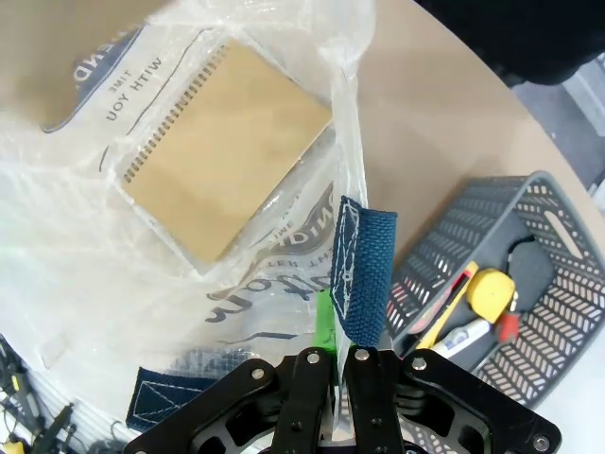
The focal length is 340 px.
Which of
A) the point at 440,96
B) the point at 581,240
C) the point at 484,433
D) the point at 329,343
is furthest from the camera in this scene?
the point at 440,96

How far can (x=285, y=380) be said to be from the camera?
100mm

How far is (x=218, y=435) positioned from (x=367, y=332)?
0.062m

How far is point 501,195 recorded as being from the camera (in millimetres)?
290

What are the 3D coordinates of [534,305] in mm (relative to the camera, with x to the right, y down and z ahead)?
(342, 105, 421)

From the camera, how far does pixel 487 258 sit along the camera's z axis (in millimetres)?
403

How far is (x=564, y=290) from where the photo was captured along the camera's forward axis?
37.9cm

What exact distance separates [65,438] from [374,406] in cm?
90.4

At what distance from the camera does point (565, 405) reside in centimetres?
46.8

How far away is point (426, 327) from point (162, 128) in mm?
400

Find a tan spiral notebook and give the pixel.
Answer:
(222, 160)

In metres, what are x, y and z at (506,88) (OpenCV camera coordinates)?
(0.260, -0.186, 0.359)

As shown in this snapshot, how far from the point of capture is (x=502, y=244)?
1.311ft

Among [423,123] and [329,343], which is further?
[423,123]

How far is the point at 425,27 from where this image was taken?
0.342m

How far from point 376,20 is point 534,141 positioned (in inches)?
10.10

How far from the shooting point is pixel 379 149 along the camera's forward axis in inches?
14.68

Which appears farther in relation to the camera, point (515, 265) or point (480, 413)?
point (515, 265)
